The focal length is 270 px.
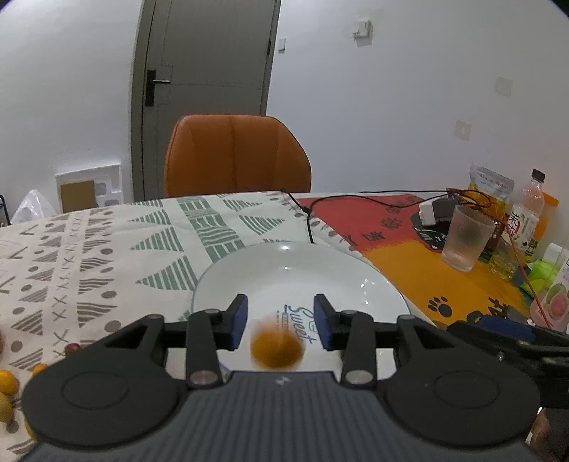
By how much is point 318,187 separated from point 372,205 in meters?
0.723

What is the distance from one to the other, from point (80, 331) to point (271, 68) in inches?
71.60

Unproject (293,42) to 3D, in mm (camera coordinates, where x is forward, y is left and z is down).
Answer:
(1267, -65, -1167)

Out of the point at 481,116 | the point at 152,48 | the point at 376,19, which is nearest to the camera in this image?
the point at 481,116

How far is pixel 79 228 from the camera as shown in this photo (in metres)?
0.348

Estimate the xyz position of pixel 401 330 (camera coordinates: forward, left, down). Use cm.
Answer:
(8.5, -4.3, 3.4)

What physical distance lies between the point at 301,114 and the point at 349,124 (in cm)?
39.3

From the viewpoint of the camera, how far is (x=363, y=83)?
0.919 m

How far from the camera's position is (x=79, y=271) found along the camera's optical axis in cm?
26.1

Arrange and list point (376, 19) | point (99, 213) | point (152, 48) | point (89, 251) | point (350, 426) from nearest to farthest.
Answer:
point (350, 426) → point (89, 251) → point (99, 213) → point (376, 19) → point (152, 48)

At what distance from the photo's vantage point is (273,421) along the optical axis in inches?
1.76

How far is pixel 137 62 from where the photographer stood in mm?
1121

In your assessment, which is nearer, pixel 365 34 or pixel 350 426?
pixel 350 426

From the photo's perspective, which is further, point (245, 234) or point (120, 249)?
point (245, 234)

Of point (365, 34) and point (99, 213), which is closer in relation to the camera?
point (99, 213)

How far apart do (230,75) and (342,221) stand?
143.2cm

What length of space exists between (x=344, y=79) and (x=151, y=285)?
44.84 inches

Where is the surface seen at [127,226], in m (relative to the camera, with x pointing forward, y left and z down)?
(0.372, 0.247, -0.017)

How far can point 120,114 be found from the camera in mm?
1233

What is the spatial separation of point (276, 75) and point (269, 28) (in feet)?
1.243

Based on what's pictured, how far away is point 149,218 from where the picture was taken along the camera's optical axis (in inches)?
15.91

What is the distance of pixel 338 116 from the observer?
109.8cm

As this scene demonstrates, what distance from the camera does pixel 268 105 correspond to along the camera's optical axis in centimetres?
163.5
